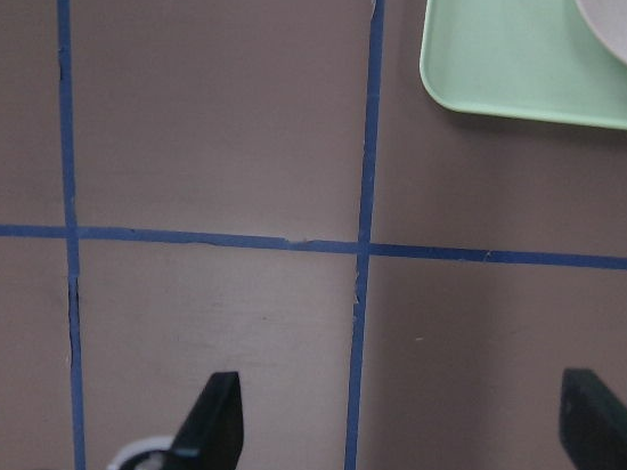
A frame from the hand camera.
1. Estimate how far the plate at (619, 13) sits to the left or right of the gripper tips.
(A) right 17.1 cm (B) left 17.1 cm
A
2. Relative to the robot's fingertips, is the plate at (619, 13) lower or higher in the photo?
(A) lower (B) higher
B
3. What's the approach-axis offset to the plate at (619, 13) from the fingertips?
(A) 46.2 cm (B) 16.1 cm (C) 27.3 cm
C
